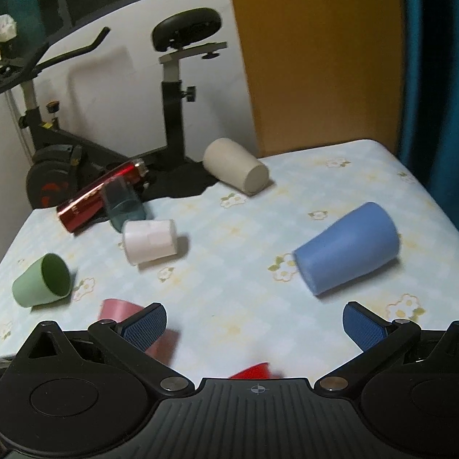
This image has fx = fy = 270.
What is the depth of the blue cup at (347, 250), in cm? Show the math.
Physical size ≈ 6.0 cm
Edges: (332, 224), (363, 276)
Apparent size = √((363 - 332)² + (276 - 224)²) = 61 px
Depth = focal length · physical size / apparent size = 270 · 6.0 / 61 = 26.6 cm
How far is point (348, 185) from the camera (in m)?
0.394
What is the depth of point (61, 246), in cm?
41.2
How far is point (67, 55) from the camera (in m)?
0.646
